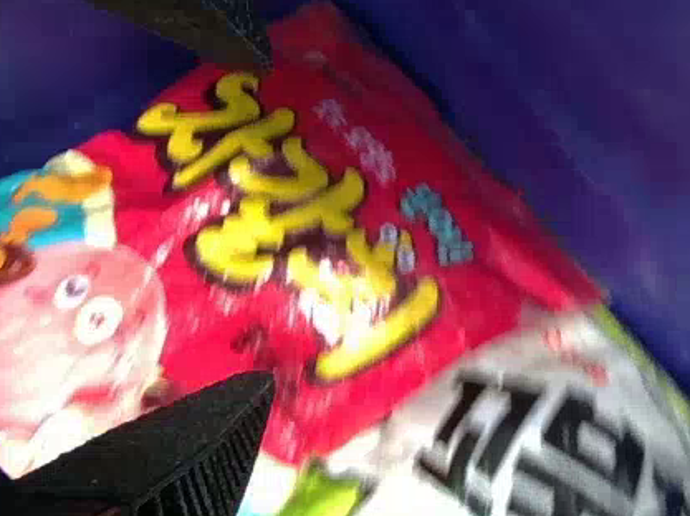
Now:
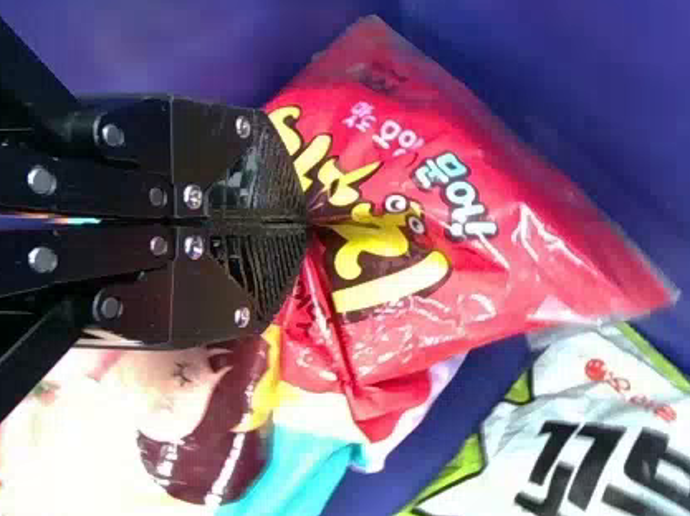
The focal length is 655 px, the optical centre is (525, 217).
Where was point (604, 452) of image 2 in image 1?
[520, 412]
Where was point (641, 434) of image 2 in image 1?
[565, 394]
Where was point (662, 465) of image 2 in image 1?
[586, 430]
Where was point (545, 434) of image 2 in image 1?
[456, 387]
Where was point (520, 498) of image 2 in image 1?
[421, 460]
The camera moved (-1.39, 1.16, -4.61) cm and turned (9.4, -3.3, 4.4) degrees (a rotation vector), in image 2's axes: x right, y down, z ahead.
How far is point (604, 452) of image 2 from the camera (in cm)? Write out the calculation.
In image 1: (520, 412)
Lens distortion: small
Without the rotation = (520, 412) rotated by (-9.4, 3.3, -4.4) degrees = (579, 535)
Parallax in y = 535 - 452 = 83 px
Pixels from centre = 535 - 217 = 318 px
Depth = (focal length · move down - pixels from centre · move ahead) / parallax = (655 · 1.16 - 318 · (-4.61)) / 83 = (759.8 - (-1465.98)) / 83 = 2225.78 / 83 = 26.8 cm
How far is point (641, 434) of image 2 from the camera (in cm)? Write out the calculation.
In image 1: (565, 394)
Lens distortion: small
Without the rotation = (565, 394) rotated by (-9.4, 3.3, -4.4) degrees = (625, 512)
Parallax in y = 512 - 434 = 78 px
Pixels from centre = 512 - 217 = 295 px
Depth = (focal length · move down - pixels from centre · move ahead) / parallax = (655 · 1.16 - 295 · (-4.61)) / 78 = (759.8 - (-1359.95)) / 78 = 2119.75 / 78 = 27.2 cm
